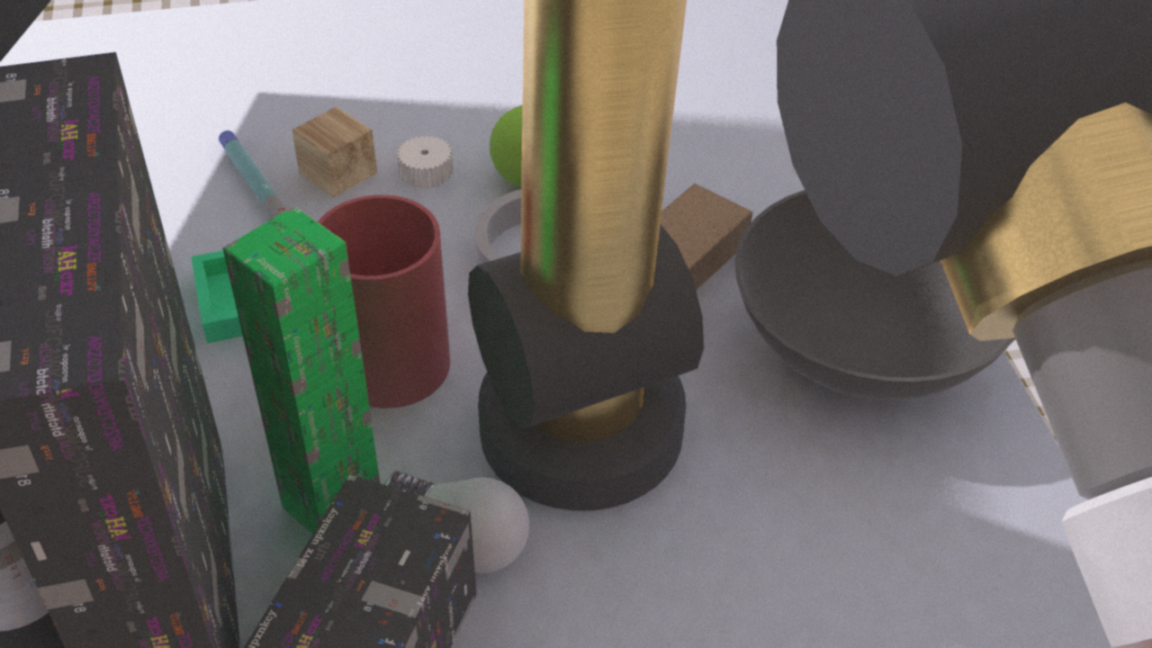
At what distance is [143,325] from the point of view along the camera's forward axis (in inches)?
21.60

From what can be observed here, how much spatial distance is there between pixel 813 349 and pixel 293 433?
0.34 m

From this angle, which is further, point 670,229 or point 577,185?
point 670,229

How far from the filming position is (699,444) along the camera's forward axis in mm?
819

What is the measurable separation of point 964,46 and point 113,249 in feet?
1.07

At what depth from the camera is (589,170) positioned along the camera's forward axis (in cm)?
62.6

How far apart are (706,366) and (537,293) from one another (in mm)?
195

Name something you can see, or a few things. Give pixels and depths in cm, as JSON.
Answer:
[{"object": "gear", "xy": [425, 162], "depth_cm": 97.9}, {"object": "block", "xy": [335, 151], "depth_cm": 95.4}]

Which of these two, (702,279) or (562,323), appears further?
(702,279)

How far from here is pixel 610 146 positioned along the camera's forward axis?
2.019ft

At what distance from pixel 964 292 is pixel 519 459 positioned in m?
0.41

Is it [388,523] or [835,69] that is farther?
[388,523]

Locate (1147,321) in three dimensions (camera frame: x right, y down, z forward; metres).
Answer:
(0.151, -0.001, 0.363)

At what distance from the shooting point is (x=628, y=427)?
30.79 inches

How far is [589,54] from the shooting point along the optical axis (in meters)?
0.58

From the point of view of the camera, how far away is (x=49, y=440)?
19.10 inches

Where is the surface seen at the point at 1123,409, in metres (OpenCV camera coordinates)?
(0.144, 0.022, 0.360)

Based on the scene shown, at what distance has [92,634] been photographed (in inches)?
22.36
